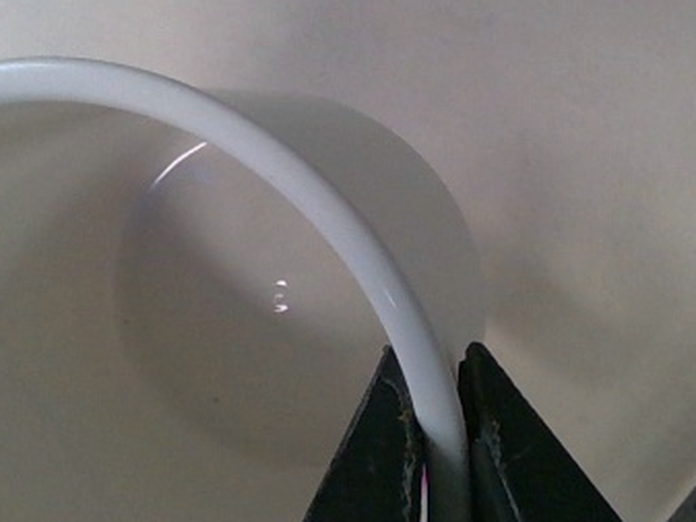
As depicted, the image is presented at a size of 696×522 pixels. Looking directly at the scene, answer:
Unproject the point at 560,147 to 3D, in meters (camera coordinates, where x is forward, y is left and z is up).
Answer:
(0.210, -0.055, 0.030)

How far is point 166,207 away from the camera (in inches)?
6.99

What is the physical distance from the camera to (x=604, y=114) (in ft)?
0.684

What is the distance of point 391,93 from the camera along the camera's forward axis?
215 millimetres

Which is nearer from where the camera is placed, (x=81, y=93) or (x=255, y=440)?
(x=81, y=93)

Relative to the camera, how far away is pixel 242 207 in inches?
7.01

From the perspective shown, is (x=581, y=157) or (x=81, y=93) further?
(x=581, y=157)

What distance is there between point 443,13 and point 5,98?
149 mm

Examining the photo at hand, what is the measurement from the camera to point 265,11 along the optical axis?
219 millimetres

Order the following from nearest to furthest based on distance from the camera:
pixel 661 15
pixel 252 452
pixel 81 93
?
pixel 81 93, pixel 252 452, pixel 661 15

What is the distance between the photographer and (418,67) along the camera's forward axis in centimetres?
21.4

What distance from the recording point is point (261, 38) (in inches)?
8.62

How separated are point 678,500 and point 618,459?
0.054 feet

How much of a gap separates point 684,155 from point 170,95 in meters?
0.164

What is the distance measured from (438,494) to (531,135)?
14.4 centimetres

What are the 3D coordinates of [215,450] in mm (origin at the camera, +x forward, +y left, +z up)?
(171, 27, -38)

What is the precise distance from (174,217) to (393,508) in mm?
117

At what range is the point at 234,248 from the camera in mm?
178

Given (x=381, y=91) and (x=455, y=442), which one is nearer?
(x=455, y=442)

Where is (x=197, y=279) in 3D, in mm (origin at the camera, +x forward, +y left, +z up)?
(177, 32, -4)

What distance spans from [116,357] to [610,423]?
4.81 inches

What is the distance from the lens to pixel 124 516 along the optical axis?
0.145m

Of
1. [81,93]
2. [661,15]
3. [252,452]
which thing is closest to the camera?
[81,93]
